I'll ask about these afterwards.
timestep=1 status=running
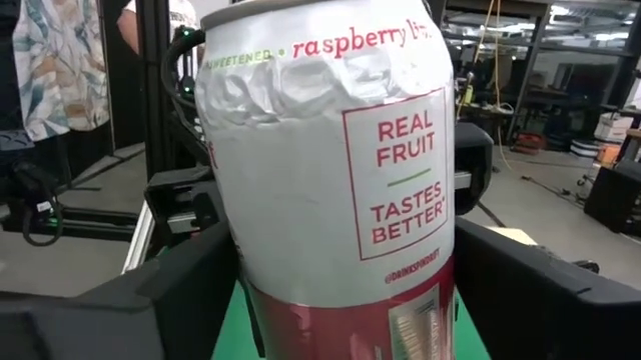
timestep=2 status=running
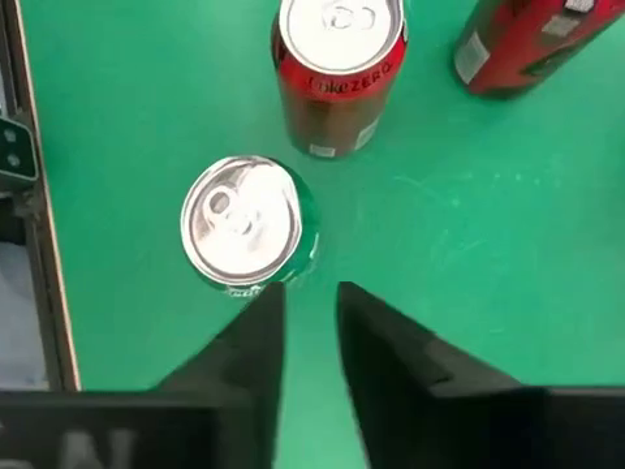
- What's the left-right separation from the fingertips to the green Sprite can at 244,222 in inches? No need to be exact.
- left 1 in
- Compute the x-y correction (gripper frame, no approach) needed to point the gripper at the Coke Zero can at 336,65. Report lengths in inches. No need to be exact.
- right 1 in, up 2 in
